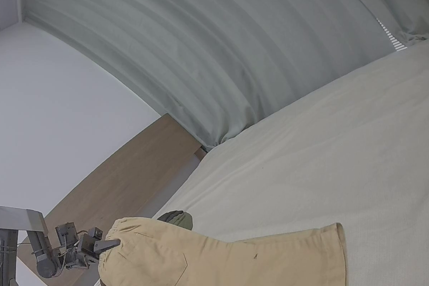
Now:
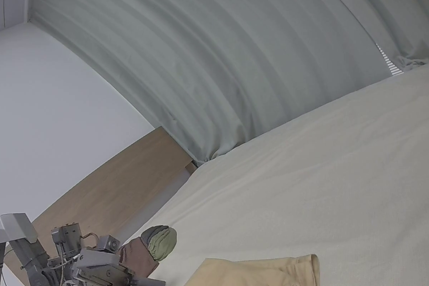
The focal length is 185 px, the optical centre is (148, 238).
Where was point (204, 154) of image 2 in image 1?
[213, 138]
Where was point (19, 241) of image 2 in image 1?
[34, 231]
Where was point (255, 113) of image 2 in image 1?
[262, 94]
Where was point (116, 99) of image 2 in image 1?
[119, 89]
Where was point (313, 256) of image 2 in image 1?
[338, 224]
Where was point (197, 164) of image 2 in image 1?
[207, 149]
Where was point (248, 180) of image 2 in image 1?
[261, 159]
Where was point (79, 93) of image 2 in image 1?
[82, 86]
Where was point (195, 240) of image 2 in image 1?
[212, 221]
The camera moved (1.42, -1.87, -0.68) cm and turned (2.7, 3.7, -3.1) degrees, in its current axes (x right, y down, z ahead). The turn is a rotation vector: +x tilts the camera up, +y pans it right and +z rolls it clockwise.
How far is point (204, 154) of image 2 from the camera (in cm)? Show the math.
Match in image 1: (213, 138)
Lens distortion: too large to triangulate
Depth: about 133.2 cm
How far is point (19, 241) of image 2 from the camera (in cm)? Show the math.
Match in image 1: (34, 231)
Lens distortion: too large to triangulate
Depth: about 34.8 cm
